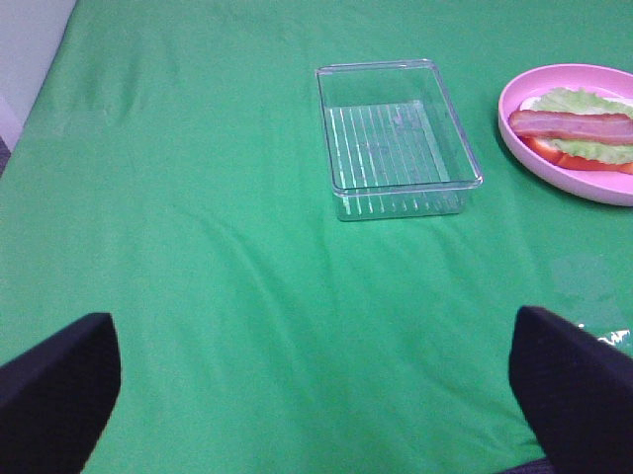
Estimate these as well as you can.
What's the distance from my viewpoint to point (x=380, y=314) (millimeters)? approximately 399 mm
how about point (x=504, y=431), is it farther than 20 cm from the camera yes
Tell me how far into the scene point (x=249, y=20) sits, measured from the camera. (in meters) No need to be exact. approximately 0.70 m
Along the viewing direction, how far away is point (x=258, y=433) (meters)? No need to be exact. approximately 0.34 m
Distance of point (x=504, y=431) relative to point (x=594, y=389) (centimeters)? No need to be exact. approximately 29 cm
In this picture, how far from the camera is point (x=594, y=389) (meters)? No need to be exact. approximately 0.09 m
